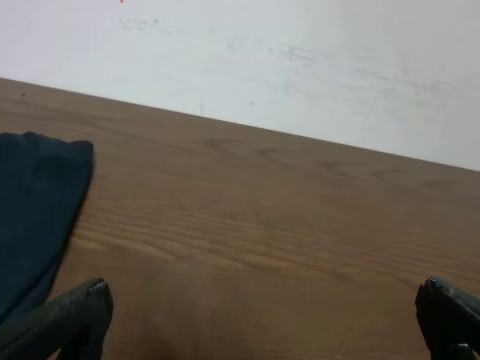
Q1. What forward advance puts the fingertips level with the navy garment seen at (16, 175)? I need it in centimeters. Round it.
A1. 23 cm along the approach axis.

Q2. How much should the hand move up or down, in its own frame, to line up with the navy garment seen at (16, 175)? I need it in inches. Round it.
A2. It's 3 in down.

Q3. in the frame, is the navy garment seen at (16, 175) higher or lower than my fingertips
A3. In the frame, the navy garment seen at (16, 175) appears higher than the fingertips.

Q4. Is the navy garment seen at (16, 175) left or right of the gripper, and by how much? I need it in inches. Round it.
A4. Close to 10 in left.

